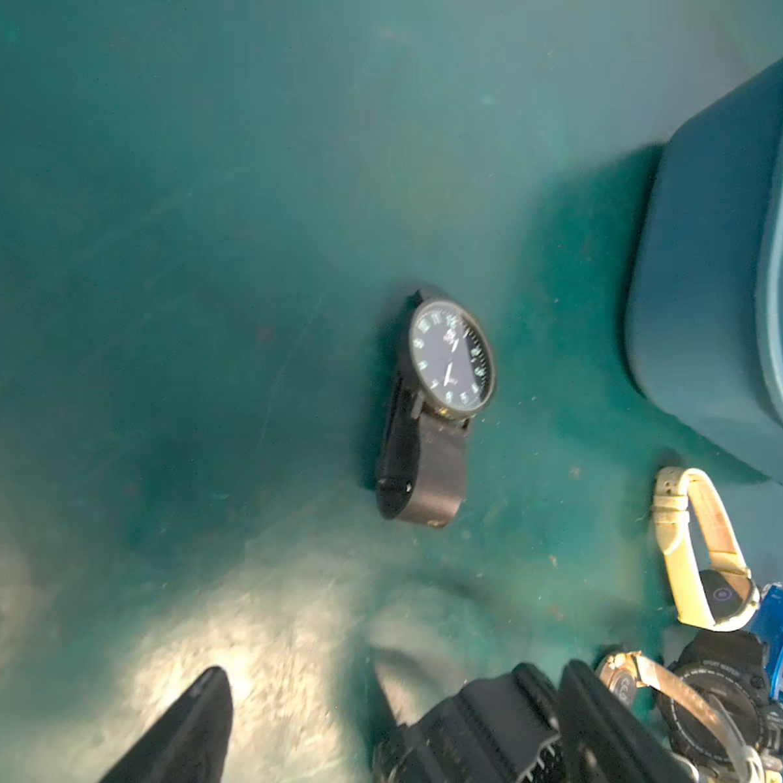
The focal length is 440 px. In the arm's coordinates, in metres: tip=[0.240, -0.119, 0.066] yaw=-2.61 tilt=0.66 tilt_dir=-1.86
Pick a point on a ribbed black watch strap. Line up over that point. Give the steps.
Ribbed black watch strap: pixel (481, 732)
Spot straight below the gripper: (311, 569)
Error right in the image ≈ 0.040 m
Error up in the image ≈ -0.042 m
Image right, in the arm's axes = (cos(yaw), sin(yaw)) = (cos(-2.61), sin(-2.61)) = (-0.862, -0.507)
Image up, in the arm's axes = (-sin(yaw), cos(yaw)) = (0.507, -0.862)
Move = error right * image right + error up * image up = 0.040 * (-0.862, -0.507) + (-0.042) * (0.507, -0.862) = (-0.056, 0.016) m
Goal = tip + move = (0.240, -0.119) + (-0.056, 0.016) = (0.184, -0.103) m
Length of the move = sqrt((-0.056)^2 + 0.016^2) = 0.058 m
Lined up before the move (within 0.02 m)? 0.058 >= 0.02, so no
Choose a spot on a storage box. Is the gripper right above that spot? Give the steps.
Storage box: pixel (725, 272)
Spot straight below the gripper: (311, 569)
Error right in the image ≈ 0.140 m
Error up in the image ≈ 0.095 m
Image right, in the arm's axes = (cos(yaw), sin(yaw)) = (cos(-2.61), sin(-2.61)) = (-0.862, -0.507)
Image up, in the arm's axes = (-sin(yaw), cos(yaw)) = (0.507, -0.862)
Move = error right * image right + error up * image up = 0.140 * (-0.862, -0.507) + 0.095 * (0.507, -0.862) = (-0.073, -0.153) m
Goal = tip + move = (0.240, -0.119) + (-0.073, -0.153) = (0.167, -0.272) m
Length of the move = sqrt((-0.073)^2 + (-0.153)^2) = 0.170 m
Lined up (within 0.02 m)? 0.170 >= 0.02, so no
